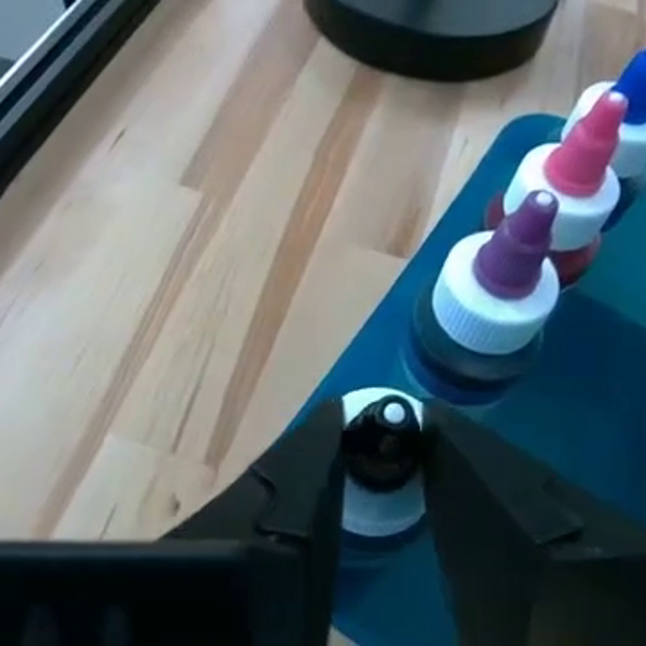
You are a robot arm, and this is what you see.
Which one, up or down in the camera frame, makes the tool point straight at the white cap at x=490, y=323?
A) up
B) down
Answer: A
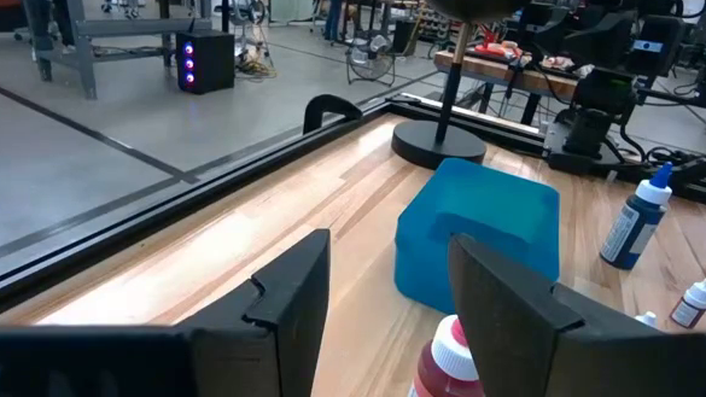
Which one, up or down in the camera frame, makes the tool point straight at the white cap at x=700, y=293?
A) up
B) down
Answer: B
